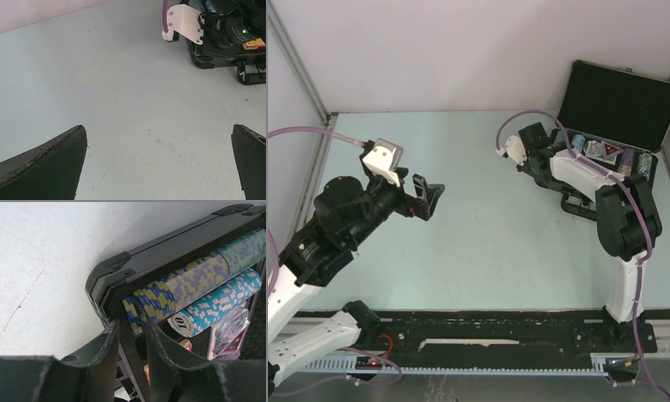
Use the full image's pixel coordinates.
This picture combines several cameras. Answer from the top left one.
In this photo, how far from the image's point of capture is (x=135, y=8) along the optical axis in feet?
2.358

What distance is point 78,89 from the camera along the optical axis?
1.883 feet

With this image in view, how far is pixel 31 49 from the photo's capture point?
2.074 feet

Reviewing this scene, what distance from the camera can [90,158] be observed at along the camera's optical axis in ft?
1.612

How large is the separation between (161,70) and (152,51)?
2.54 inches

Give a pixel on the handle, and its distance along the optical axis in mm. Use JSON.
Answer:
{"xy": [262, 73], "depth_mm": 574}

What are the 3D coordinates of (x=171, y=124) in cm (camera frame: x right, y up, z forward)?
(8.2, -5.1, 53.0)

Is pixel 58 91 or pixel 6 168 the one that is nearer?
pixel 6 168

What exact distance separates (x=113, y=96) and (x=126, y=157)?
14.2 cm

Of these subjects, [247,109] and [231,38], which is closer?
[231,38]

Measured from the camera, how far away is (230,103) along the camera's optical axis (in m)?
0.557

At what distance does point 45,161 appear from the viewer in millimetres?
100

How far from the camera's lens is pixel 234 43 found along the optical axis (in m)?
0.408

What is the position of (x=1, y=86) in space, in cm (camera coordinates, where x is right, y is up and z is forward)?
(-28.4, 2.9, 57.6)

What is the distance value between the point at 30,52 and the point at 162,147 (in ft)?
1.274

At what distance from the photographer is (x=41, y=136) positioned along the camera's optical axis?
1.691 feet

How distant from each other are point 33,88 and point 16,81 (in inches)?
1.69

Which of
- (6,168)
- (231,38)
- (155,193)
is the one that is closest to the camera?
(6,168)
